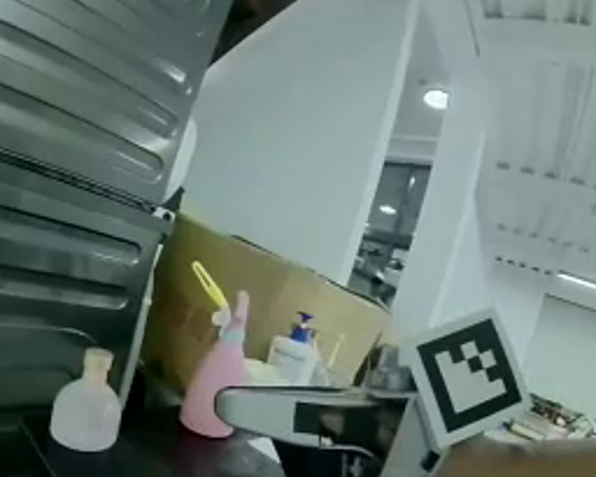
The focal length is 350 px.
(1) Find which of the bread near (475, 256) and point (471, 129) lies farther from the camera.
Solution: Not in the image
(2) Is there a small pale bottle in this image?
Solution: Yes
